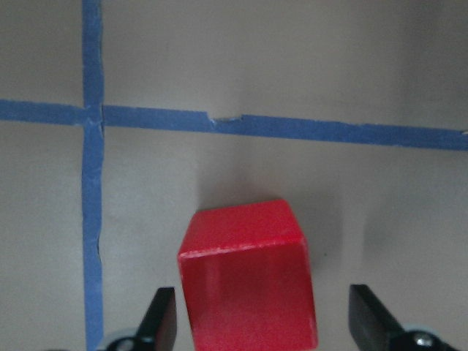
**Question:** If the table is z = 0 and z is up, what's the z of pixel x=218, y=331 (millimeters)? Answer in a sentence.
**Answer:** Its height is 51 mm.

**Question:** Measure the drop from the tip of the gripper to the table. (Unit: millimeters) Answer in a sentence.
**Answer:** I'd estimate 22 mm.

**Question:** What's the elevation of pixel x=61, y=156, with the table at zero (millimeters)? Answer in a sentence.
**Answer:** Its height is 0 mm.

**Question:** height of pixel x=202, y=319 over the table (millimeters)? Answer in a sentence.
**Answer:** Its height is 51 mm.

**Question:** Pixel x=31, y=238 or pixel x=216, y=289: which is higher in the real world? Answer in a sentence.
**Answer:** Pixel x=216, y=289 is higher.

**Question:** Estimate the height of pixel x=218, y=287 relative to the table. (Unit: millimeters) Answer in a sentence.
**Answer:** Its height is 50 mm.

